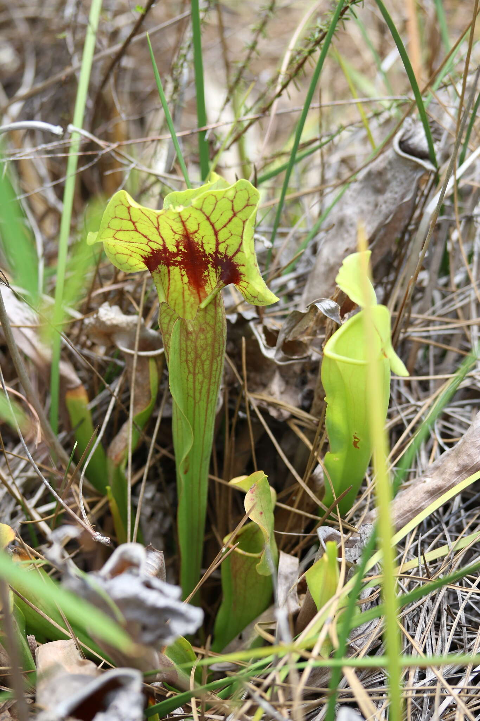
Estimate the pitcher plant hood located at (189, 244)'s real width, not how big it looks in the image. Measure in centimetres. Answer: Approximately 7.9cm
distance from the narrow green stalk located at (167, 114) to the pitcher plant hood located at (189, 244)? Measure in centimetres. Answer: Approximately 10.1cm
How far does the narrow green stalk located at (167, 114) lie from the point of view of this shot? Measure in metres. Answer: Approximately 0.370m
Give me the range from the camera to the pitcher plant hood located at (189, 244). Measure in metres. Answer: Approximately 0.315m
